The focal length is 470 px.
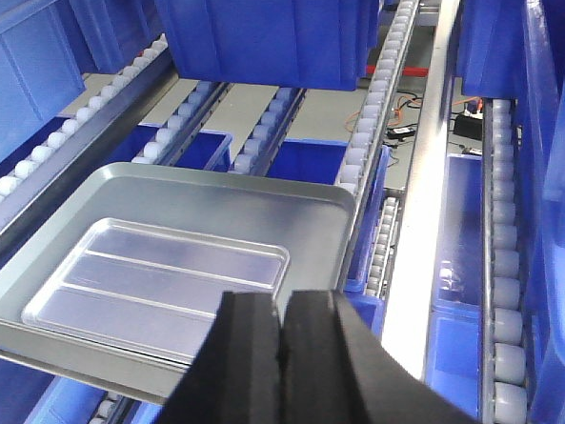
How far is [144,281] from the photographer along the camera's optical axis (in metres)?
0.470

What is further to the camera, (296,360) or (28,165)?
(28,165)

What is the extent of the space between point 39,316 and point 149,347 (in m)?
0.118

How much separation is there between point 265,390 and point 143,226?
0.464 m

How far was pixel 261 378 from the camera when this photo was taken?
82 mm

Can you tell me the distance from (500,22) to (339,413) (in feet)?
2.064

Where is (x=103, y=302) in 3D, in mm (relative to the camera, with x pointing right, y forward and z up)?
(-171, 456, -86)

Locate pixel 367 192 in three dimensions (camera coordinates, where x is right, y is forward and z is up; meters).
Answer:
(0.100, 0.562, 0.023)

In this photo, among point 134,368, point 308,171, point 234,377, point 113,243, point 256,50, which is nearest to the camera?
point 234,377

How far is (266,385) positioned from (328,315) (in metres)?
0.029

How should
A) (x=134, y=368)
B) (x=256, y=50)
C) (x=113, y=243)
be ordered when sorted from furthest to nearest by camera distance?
(x=256, y=50) > (x=113, y=243) > (x=134, y=368)

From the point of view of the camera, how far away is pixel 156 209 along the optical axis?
0.542m

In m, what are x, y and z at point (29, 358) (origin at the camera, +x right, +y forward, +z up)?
(-0.209, 0.395, -0.121)

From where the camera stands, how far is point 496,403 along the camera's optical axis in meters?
0.368

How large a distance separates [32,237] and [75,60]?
1.261 feet

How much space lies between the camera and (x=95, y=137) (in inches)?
24.91

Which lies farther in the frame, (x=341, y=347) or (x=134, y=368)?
(x=134, y=368)

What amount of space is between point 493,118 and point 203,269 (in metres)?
0.440

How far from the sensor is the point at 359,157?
0.591 meters

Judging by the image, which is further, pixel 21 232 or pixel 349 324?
pixel 21 232

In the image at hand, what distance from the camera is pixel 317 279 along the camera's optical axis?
442 mm

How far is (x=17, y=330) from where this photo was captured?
0.404 meters

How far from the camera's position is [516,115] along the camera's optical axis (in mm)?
627
